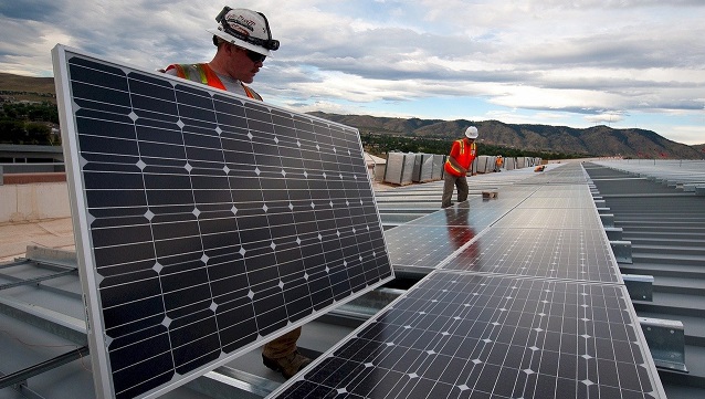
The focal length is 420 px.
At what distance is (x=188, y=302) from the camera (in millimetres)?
2193

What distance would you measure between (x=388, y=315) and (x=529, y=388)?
114cm

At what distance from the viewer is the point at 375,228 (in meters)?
4.27

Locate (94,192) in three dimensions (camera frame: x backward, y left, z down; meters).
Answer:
(-1.92, 1.17, -0.03)

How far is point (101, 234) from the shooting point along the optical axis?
1893mm

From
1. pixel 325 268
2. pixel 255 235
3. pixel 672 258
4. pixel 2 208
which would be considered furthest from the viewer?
pixel 2 208

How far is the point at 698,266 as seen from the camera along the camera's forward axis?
5.91 metres

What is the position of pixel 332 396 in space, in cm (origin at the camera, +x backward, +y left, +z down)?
(-203, 10, 94)

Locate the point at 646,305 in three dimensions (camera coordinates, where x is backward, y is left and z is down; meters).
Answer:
(-4.39, -3.06, 1.10)

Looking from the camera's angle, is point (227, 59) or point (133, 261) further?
point (227, 59)

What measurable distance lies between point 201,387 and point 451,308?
6.14 ft

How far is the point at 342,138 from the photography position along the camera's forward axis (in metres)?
4.24

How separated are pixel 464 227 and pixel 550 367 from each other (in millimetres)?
5014

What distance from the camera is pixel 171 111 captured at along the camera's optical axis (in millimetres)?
2455

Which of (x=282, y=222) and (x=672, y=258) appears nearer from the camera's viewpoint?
(x=282, y=222)

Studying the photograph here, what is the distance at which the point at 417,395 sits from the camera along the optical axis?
6.58 ft

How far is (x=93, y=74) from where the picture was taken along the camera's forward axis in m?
2.09

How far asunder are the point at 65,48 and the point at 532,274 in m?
3.91

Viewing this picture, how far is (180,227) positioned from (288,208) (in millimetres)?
975

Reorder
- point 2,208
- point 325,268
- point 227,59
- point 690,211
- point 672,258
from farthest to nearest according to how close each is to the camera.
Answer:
point 2,208 → point 690,211 → point 672,258 → point 227,59 → point 325,268

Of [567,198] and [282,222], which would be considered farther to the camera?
[567,198]

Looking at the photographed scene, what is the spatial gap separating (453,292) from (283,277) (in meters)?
1.50

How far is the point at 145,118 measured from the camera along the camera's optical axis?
2291 mm
